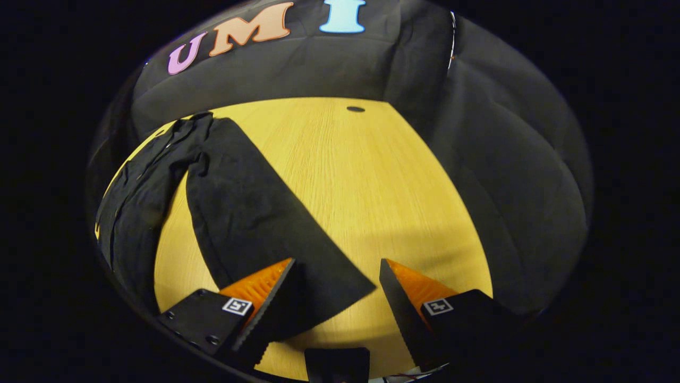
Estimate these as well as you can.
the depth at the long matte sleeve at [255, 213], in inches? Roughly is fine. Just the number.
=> 8
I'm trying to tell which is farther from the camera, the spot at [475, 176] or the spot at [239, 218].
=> spot at [475, 176]
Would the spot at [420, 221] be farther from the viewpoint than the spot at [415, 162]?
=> nope
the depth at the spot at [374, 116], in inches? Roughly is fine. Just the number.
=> 17
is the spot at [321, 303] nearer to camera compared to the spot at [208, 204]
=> yep
